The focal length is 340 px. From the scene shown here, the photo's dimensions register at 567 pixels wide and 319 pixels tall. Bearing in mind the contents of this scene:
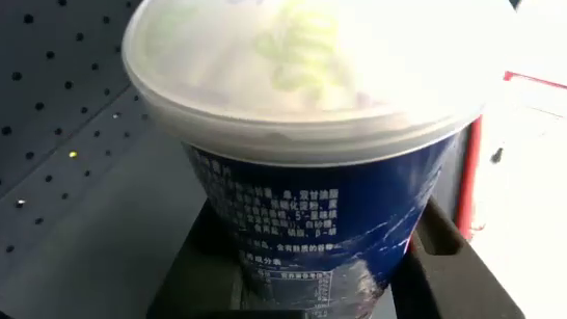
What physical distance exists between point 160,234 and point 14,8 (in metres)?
0.175

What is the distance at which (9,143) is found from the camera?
230 millimetres

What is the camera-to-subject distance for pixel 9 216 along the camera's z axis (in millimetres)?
242

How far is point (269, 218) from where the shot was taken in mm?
62

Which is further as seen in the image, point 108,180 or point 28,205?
point 108,180

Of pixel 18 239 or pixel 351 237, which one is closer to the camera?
pixel 351 237

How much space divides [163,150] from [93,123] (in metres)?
0.065

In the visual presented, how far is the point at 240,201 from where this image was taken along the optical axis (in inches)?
2.40

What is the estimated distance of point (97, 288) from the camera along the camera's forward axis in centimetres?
24.6

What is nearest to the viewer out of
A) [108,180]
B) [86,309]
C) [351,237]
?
[351,237]

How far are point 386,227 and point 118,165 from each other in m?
0.304

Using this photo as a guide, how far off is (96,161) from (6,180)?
0.067m

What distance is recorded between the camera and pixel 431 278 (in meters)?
0.073

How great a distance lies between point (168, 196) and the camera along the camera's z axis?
0.964 feet

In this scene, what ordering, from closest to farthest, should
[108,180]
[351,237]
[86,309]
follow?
[351,237]
[86,309]
[108,180]

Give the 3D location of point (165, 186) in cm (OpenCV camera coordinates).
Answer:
(-10.3, 2.4, 30.0)

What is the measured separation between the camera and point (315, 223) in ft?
0.200

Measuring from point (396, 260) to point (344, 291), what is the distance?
15mm

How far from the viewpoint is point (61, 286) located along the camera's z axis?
0.247 meters

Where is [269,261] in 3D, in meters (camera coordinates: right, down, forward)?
(-0.003, 0.022, 0.072)

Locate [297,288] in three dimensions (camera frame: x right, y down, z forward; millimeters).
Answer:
(3, 30, 78)

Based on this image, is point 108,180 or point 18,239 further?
point 108,180

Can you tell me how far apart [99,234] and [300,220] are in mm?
263
